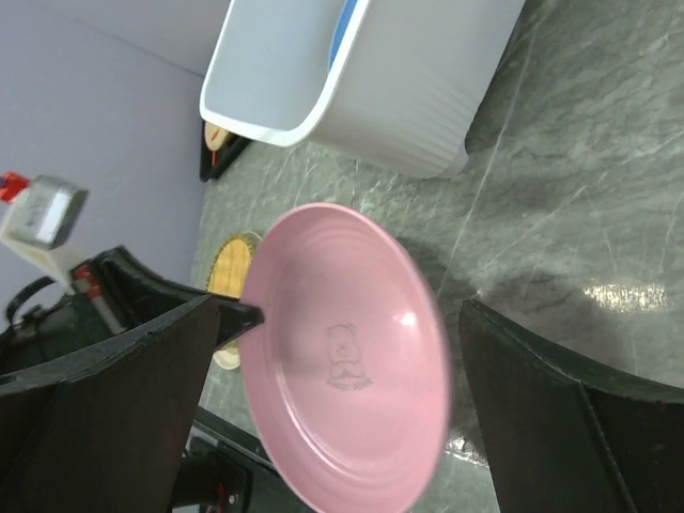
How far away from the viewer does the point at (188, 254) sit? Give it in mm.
891 mm, roughly.
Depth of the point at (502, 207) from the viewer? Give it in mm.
Estimated at 336 mm.
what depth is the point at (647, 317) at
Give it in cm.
Around 24.7 cm.
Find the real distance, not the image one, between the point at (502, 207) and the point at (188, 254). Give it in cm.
Best guess: 72.6 cm.
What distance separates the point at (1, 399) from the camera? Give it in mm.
Estimated at 60 mm.
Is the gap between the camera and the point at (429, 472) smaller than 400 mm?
yes
